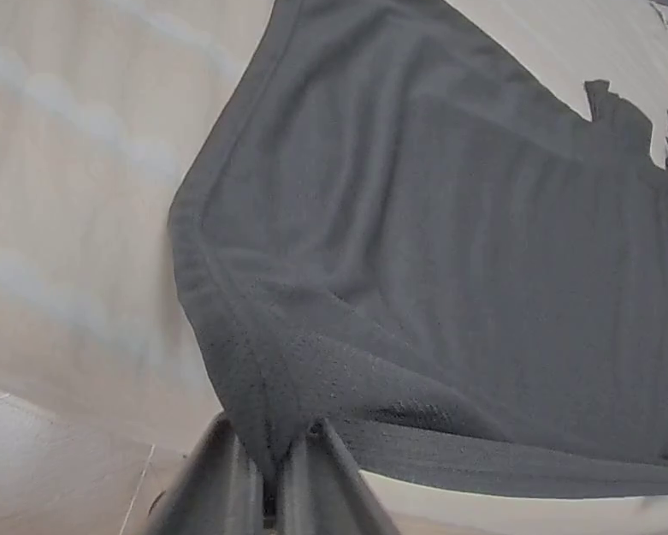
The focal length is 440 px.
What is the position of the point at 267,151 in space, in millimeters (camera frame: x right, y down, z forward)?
(-34, -59, 221)

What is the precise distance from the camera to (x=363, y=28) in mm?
284

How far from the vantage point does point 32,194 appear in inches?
6.14

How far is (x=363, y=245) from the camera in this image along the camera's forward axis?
0.241 metres

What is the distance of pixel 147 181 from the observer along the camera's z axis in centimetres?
18.5

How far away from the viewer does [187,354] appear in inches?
7.32

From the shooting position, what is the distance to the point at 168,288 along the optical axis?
0.184m

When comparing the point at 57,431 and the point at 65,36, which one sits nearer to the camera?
the point at 65,36

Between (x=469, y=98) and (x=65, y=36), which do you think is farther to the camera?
(x=469, y=98)

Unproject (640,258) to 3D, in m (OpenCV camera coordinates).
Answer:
(0.338, 0.001, 0.451)

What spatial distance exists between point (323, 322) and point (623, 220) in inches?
15.87

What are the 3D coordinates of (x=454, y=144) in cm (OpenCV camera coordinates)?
(8.7, -8.5, 30.7)

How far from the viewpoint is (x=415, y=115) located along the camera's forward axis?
290mm

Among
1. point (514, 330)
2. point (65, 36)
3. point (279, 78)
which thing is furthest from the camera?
point (514, 330)

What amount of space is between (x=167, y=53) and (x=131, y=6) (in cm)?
3.6

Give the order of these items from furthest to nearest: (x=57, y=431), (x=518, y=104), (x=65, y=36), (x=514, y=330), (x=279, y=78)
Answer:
1. (x=57, y=431)
2. (x=518, y=104)
3. (x=514, y=330)
4. (x=279, y=78)
5. (x=65, y=36)

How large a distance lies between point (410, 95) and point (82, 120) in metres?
0.214

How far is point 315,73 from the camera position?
24.9cm

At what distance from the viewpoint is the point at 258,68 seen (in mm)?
229

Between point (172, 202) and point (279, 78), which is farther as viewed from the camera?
point (279, 78)

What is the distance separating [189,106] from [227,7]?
0.081 metres

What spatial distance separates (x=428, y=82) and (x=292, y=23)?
11.3cm

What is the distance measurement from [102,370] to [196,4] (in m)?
0.204
